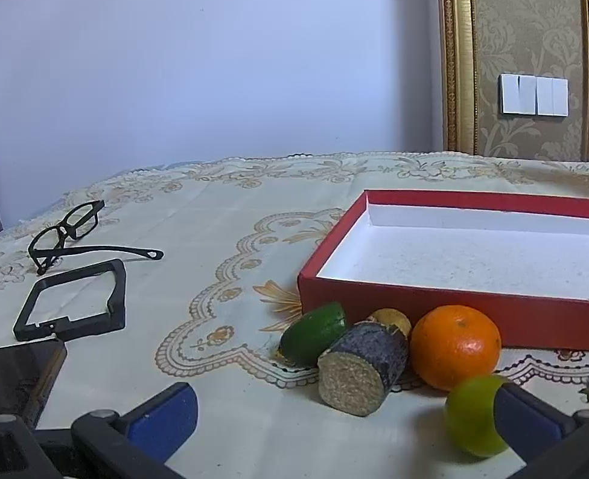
- viewer distance to the small brown longan at <390, 320> (cm): 22
- closer to camera (the surface at <300, 414> vs the surface at <281, 153>): surface at <300, 414>
- far object the empty red tray at <541, 320> vs the round green fruit at <470, 417>: empty red tray
- sensor-to-surface at <1, 247> distance (cm): 50
- the empty red tray at <541, 320> to the round green fruit at <470, 417> dist (cm): 9
- shallower of the surface at <107, 69> and the surface at <466, 336>: surface at <466, 336>
